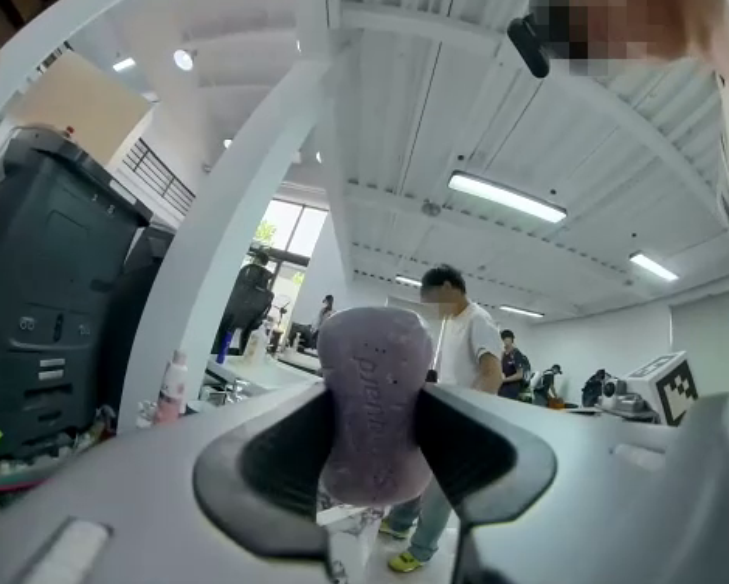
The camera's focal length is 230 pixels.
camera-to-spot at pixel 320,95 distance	1.10 m
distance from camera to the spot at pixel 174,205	5.38 m
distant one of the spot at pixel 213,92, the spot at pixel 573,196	the spot at pixel 213,92
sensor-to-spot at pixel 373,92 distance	1.46 m
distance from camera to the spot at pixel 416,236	3.51 m
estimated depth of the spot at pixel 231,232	0.83 m
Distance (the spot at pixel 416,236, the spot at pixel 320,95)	2.65 m
